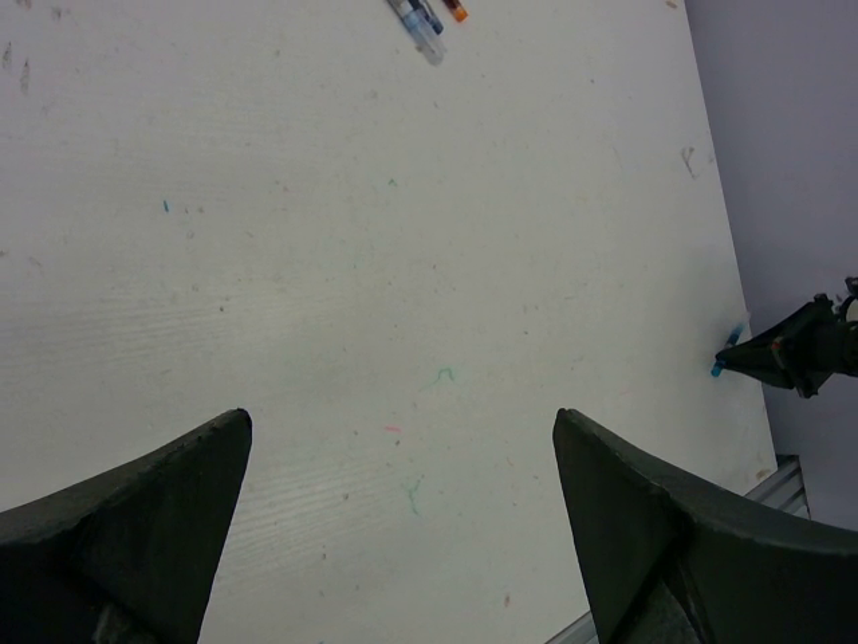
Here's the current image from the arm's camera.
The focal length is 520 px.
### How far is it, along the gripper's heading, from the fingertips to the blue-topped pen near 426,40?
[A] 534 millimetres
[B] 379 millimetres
[B]

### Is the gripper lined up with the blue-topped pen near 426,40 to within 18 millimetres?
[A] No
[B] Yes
[A]

